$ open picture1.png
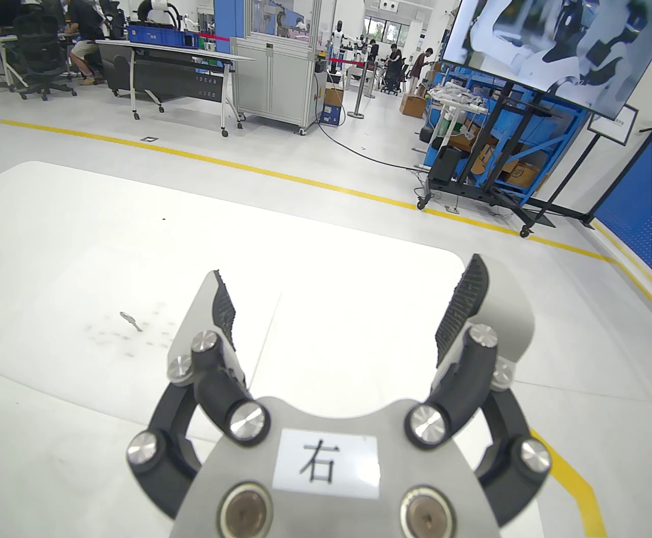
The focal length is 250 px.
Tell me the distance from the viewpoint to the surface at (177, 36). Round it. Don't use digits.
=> two hundred twenty-six centimetres
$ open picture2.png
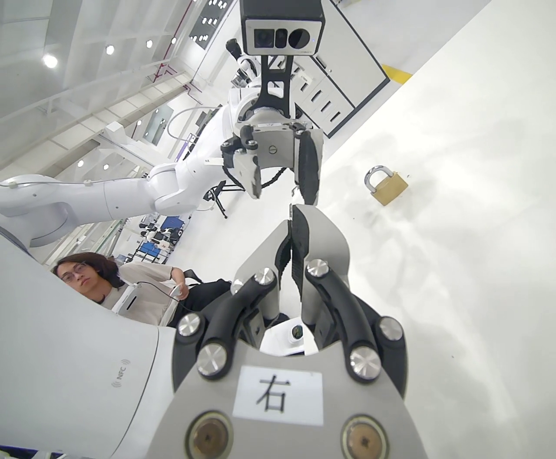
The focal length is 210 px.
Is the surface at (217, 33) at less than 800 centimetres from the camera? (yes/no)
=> yes
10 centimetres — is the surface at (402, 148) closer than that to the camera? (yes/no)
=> no
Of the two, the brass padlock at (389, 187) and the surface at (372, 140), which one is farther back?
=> the surface at (372, 140)
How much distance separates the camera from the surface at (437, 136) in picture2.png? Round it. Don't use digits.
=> twenty-nine centimetres
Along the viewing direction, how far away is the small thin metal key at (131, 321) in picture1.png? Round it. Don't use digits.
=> twenty-eight centimetres
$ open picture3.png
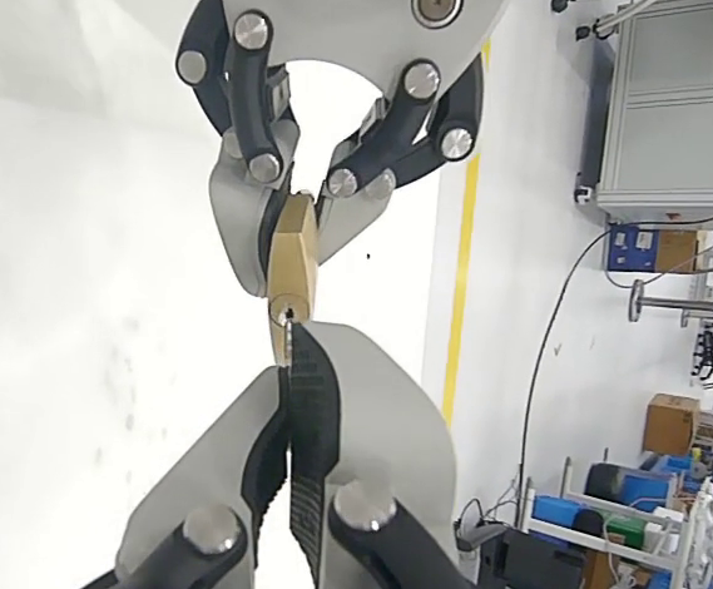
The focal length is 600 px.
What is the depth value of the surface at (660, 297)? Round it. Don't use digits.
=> five hundred forty-six centimetres
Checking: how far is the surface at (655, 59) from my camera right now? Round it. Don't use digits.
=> three hundred twenty-eight centimetres
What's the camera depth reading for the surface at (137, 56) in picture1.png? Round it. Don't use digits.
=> two hundred fifty-three centimetres
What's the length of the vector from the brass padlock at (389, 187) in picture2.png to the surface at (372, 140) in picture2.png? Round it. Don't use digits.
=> seventeen centimetres
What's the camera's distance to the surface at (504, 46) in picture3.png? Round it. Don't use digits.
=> two hundred forty-nine centimetres
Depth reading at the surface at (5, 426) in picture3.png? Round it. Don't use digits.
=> twenty-three centimetres
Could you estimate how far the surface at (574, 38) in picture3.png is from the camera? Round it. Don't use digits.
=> three hundred eleven centimetres
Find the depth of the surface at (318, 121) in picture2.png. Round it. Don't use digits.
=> two hundred twenty-three centimetres
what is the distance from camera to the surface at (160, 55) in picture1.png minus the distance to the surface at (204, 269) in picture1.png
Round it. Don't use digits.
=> two hundred seventeen centimetres
